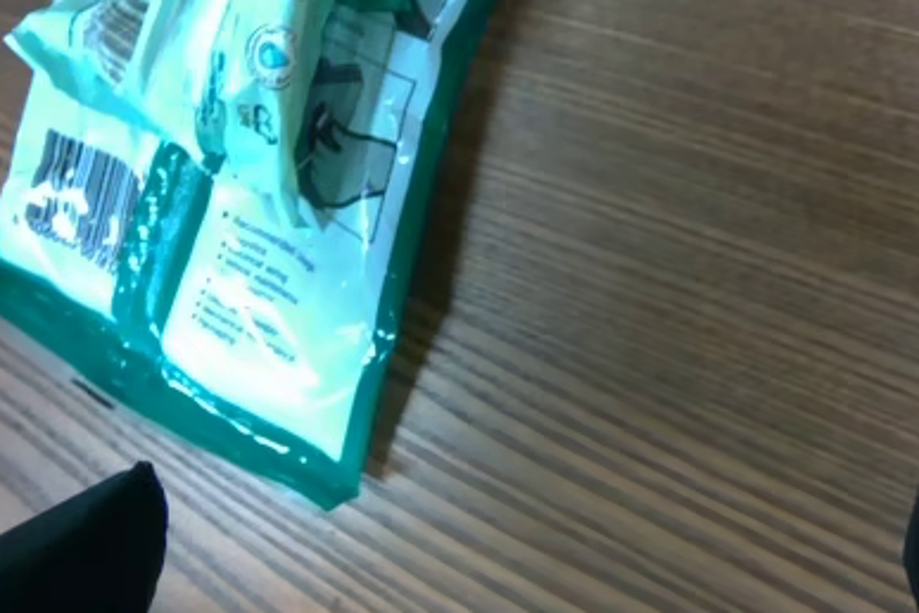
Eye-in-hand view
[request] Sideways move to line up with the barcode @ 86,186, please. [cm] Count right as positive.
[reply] -12.6
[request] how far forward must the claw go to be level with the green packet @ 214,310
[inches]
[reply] 4.0
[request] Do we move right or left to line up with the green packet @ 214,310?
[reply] left
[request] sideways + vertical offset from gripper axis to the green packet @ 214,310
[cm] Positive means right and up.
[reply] [-8.5, -3.2]
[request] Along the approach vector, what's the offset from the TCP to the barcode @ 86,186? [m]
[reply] 0.126
